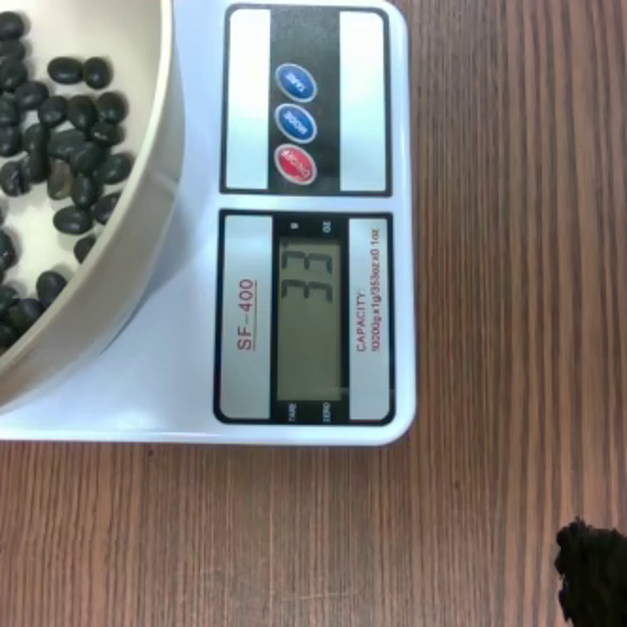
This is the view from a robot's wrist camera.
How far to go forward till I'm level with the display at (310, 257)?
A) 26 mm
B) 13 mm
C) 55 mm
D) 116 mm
D
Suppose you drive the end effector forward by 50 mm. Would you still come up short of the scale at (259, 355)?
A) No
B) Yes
B
